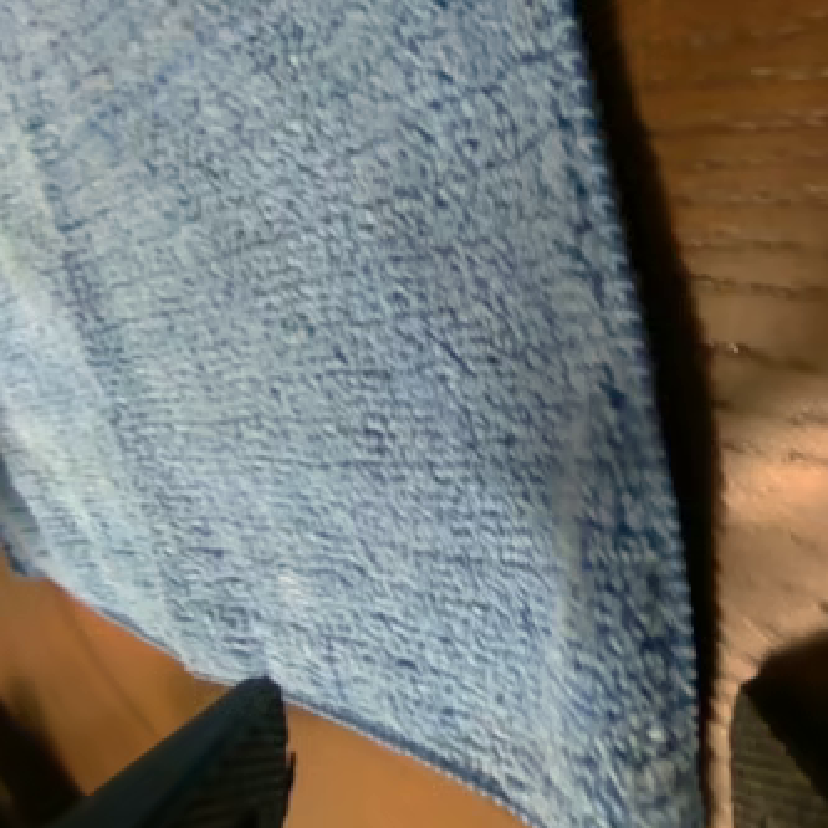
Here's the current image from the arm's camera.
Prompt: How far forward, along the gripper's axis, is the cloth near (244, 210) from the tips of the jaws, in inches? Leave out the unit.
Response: 2.4

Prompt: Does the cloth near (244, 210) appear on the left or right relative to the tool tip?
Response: left

